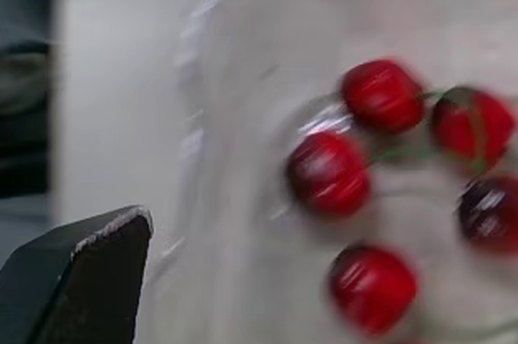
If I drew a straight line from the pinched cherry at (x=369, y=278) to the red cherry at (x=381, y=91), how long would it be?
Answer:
approx. 6.9 centimeters
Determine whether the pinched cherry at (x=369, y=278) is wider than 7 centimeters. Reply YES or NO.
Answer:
NO
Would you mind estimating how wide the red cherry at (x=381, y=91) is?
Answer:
approx. 3.0 centimeters
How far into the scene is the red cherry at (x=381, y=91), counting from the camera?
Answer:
approx. 23.7 centimeters
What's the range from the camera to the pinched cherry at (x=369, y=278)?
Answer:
approx. 21.2 centimeters
